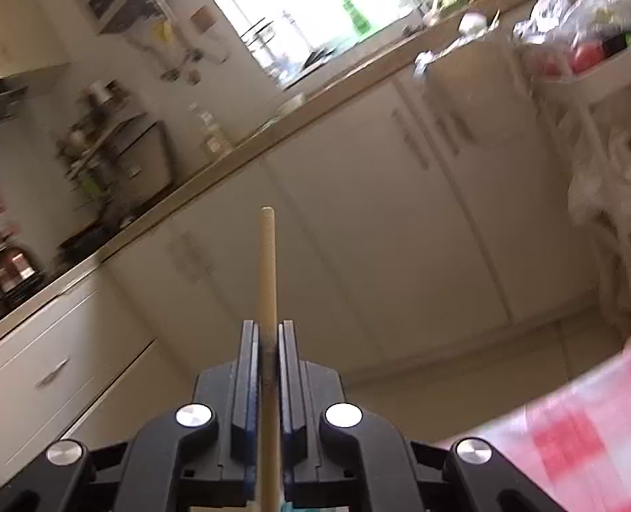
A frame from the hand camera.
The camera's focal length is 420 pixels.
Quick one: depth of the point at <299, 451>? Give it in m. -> 0.078
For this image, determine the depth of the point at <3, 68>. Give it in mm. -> 1255
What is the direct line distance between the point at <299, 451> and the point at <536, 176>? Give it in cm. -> 88.2
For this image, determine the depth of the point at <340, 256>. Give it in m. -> 1.048
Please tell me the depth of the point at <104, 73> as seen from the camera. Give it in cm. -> 155.3
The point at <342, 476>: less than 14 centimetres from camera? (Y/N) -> Y.
